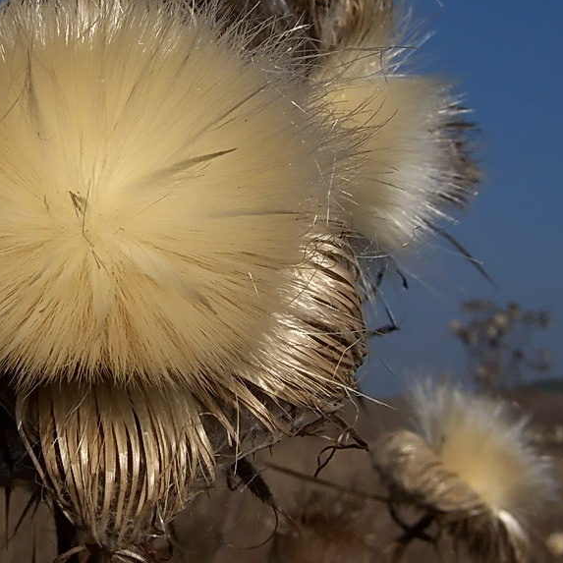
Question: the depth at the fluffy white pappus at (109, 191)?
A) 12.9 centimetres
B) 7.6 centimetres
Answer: A

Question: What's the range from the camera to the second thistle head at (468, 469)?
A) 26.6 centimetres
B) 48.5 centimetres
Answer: A

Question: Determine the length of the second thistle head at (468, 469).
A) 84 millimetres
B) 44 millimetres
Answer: B

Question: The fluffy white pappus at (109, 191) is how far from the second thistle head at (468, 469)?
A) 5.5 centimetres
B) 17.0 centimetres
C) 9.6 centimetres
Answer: B

